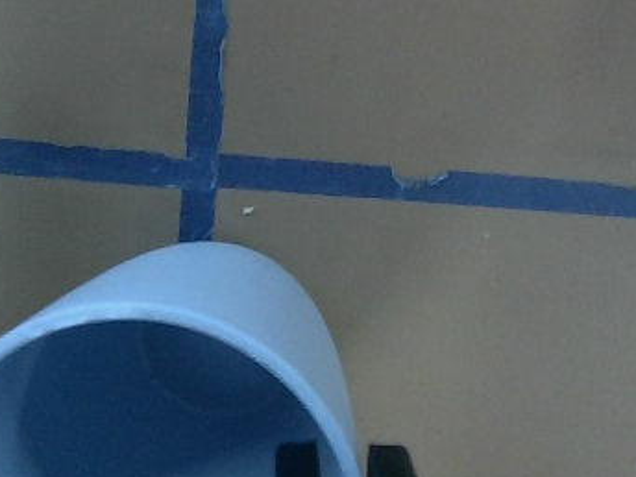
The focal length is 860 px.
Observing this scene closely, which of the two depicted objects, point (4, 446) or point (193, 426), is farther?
point (193, 426)

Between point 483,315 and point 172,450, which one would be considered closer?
point 172,450

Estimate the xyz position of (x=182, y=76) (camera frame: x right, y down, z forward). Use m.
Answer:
(-0.037, -0.044, 0.232)

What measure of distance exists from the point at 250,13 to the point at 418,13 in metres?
0.05

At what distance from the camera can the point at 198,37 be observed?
23.0cm

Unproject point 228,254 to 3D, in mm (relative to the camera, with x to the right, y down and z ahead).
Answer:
(-23, 4, 222)

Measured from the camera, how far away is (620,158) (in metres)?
0.25

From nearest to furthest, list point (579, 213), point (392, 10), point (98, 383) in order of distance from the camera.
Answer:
point (98, 383)
point (392, 10)
point (579, 213)

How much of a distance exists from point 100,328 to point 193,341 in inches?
1.13

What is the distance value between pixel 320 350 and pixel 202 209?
0.06 meters

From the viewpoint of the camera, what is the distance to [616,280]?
0.857 feet

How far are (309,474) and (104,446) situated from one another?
0.250 feet

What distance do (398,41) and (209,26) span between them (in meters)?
0.05

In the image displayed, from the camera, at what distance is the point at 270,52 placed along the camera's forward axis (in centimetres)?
23.3

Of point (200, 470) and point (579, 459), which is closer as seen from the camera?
point (200, 470)

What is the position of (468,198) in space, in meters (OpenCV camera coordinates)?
(0.043, -0.012, 0.250)

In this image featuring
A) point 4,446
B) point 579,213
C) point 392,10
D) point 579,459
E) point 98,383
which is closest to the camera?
point 4,446

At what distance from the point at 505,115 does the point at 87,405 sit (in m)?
0.14

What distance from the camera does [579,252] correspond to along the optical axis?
0.26 m

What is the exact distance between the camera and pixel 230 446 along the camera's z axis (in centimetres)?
23.3

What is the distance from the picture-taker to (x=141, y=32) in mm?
228

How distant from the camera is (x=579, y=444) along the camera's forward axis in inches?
10.79

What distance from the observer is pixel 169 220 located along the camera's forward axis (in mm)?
242
